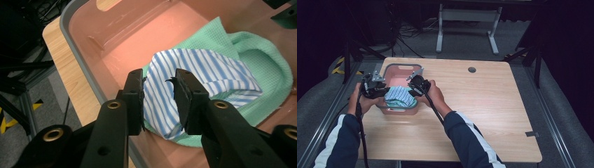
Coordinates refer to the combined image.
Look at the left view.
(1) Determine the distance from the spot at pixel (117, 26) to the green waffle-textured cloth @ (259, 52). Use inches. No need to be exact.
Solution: Approximately 8 in.
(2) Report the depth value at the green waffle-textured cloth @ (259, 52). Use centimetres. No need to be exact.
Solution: Approximately 18 cm.
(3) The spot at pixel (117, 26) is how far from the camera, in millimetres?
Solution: Approximately 259 mm.
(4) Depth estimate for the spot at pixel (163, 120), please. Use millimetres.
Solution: Approximately 166 mm.
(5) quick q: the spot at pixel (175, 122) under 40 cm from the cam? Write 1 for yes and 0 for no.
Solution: 1
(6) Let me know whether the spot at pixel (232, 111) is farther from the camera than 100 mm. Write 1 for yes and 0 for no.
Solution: 0
